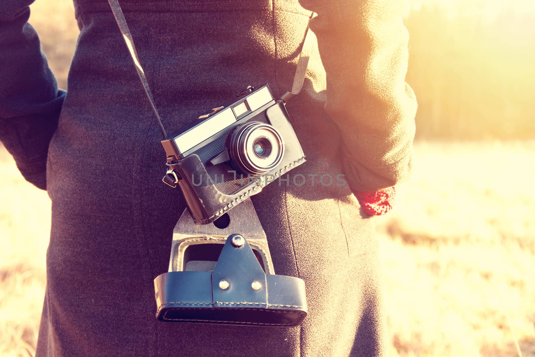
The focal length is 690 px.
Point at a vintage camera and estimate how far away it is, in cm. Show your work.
Position in the image: (232, 153)
Endpoints: (182, 190), (287, 112)
Size in the image = sqrt((287 - 182)^2 + (190 - 112)^2) = 131 px
Actual size: about 11.8 cm
Depth = focal length * actual size / size in the image = 690 * 11.8 / 131 = 62.2 cm
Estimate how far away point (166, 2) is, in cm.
63.3
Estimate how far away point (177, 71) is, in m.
0.635
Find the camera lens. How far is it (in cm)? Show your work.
Position in the image: (255, 148)
Endpoints: (229, 136), (281, 158)
Size in the image = sqrt((281 - 229)^2 + (158 - 136)^2) = 56 px
Actual size: about 5.1 cm
Depth = focal length * actual size / size in the image = 690 * 5.1 / 56 = 62.8 cm
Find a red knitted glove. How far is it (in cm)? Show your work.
Position in the image: (377, 200)
Endpoints: (359, 203), (395, 198)
Size in the image = sqrt((395 - 359)^2 + (203 - 198)^2) = 36 px
Actual size: about 3.5 cm
Depth = focal length * actual size / size in the image = 690 * 3.5 / 36 = 67.1 cm
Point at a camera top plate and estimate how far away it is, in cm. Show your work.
Position in the image: (215, 123)
Endpoints: (166, 152), (271, 91)
Size in the image = sqrt((271 - 166)^2 + (152 - 91)^2) = 121 px
Actual size: about 10.9 cm
Depth = focal length * actual size / size in the image = 690 * 10.9 / 121 = 62.2 cm
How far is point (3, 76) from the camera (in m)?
0.707
